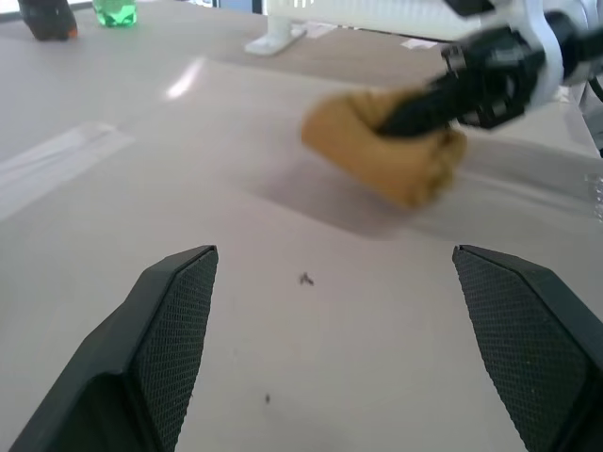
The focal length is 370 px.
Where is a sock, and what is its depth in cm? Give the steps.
Location: (376, 141)
Endpoints: (329, 95), (451, 177)
Apparent size = √((451 - 329)² + (177 - 95)²) = 147 px
Actual size ≈ 9.3 cm
Depth = focal length · actual size / apparent size = 370 · 9.3 / 147 = 23.4 cm
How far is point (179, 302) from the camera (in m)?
0.076
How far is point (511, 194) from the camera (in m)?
0.260
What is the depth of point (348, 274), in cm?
19.4
